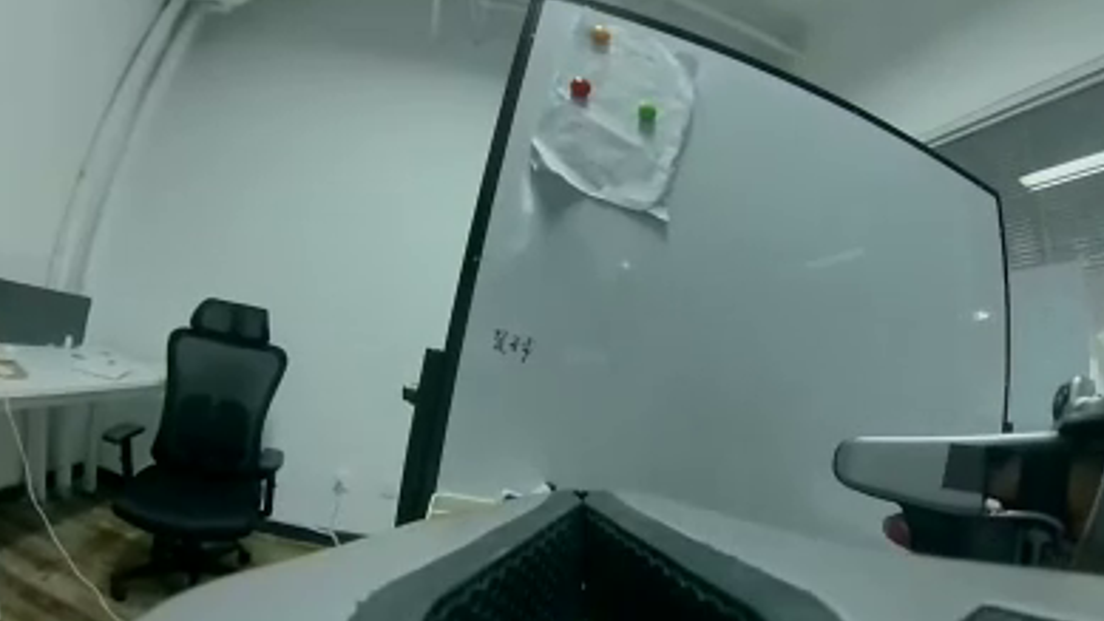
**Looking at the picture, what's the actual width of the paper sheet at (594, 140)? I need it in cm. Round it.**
21

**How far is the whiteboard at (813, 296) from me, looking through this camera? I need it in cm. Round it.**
63

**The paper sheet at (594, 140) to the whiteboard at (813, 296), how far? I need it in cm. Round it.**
41

